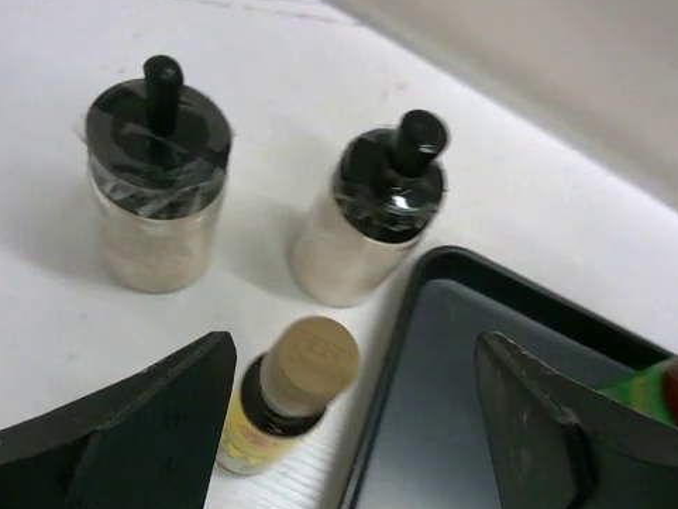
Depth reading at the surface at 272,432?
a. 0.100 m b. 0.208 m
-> b.
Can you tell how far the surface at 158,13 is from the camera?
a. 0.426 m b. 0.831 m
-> a.
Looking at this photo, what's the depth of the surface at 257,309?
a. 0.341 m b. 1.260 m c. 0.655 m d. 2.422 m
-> a.
